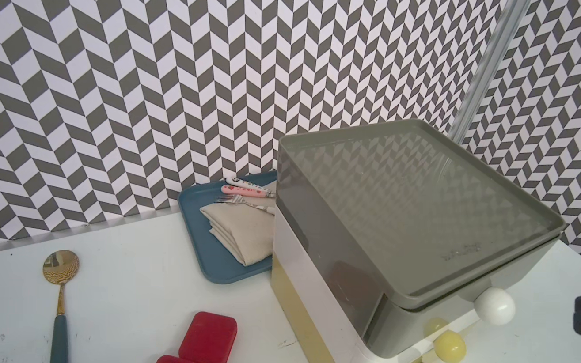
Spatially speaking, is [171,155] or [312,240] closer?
[312,240]

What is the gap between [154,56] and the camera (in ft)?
1.418

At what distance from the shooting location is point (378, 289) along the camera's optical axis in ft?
0.633

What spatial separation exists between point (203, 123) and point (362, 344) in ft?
1.330

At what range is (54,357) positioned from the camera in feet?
1.034

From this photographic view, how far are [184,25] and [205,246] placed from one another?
0.291 m

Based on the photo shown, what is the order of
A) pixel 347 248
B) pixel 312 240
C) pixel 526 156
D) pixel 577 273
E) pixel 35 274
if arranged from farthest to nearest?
pixel 526 156
pixel 577 273
pixel 35 274
pixel 312 240
pixel 347 248

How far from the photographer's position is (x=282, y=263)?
1.170ft

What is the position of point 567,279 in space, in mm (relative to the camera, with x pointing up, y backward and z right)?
(-164, -500, 501)

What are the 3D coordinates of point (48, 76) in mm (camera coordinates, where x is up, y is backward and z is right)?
(115, -390, -293)

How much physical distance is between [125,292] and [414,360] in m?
0.376

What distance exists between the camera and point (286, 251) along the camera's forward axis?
13.39 inches

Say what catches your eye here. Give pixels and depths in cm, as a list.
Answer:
- gold spoon (59, 296): 38.1 cm
- drawer (404, 222): 24.1 cm
- blue tray (202, 231): 48.7 cm

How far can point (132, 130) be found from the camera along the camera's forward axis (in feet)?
1.515

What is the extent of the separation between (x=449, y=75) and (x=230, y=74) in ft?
1.715

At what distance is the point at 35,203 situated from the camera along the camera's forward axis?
1.469ft

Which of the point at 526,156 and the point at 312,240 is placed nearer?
the point at 312,240

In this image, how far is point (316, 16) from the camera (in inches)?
20.10
